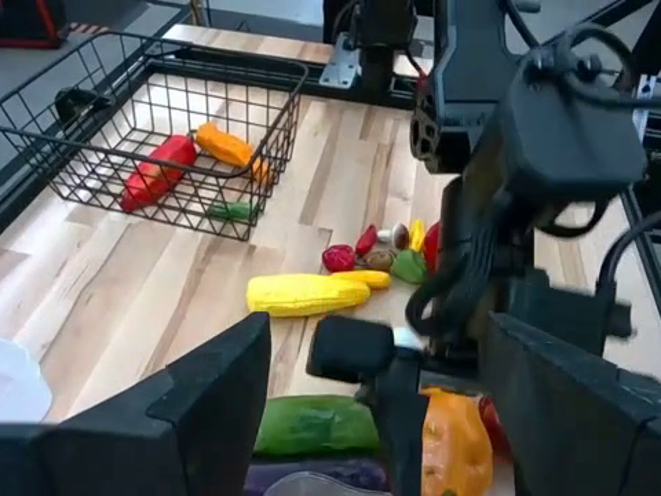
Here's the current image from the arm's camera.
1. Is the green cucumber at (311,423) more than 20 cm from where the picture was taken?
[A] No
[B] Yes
B
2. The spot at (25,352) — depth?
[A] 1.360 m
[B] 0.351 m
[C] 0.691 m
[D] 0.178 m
B
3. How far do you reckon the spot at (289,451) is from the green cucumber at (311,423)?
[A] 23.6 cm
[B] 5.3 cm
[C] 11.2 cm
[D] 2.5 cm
D
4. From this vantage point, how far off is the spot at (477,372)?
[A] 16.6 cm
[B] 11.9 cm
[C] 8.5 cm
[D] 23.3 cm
D
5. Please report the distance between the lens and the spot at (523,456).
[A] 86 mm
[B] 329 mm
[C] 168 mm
A
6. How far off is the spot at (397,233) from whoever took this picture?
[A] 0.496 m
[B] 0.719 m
A
